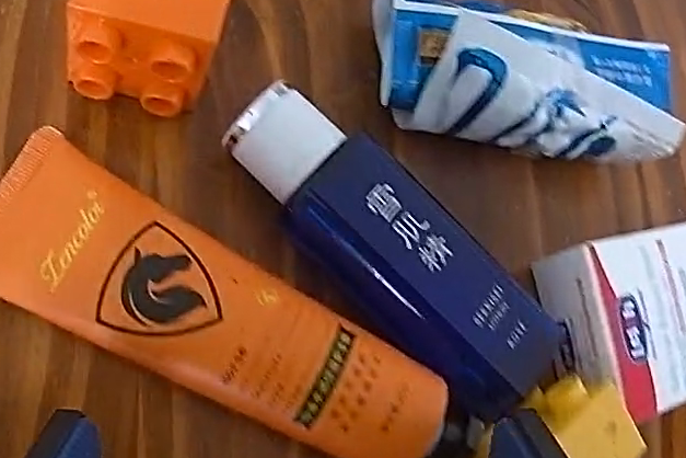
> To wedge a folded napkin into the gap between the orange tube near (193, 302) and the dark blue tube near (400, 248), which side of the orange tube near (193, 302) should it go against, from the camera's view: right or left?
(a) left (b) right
(b)
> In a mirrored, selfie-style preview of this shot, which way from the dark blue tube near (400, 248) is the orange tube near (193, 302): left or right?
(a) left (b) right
(b)
